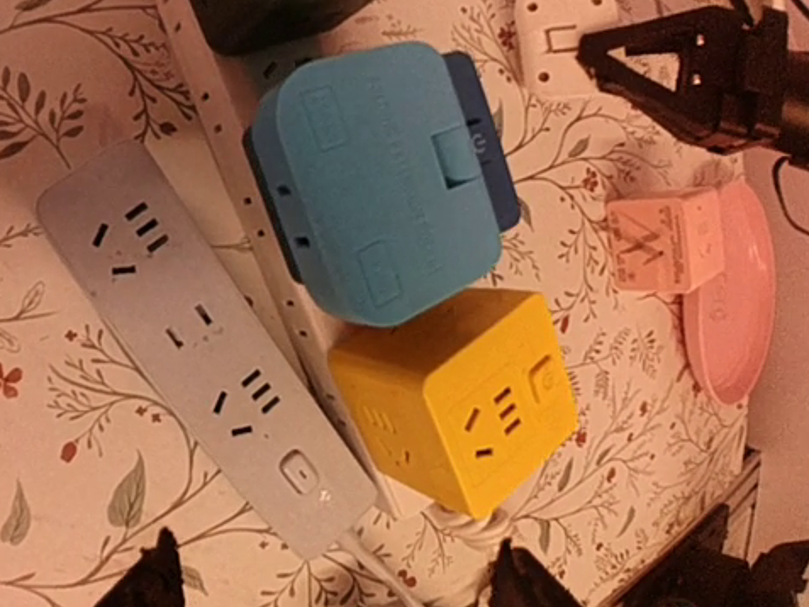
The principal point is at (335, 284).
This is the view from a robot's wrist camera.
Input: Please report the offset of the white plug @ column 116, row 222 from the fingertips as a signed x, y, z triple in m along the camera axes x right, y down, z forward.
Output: (-0.071, -0.071, 0.082)
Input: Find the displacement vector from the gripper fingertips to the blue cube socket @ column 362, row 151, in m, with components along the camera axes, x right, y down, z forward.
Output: (0.006, -0.082, 0.037)
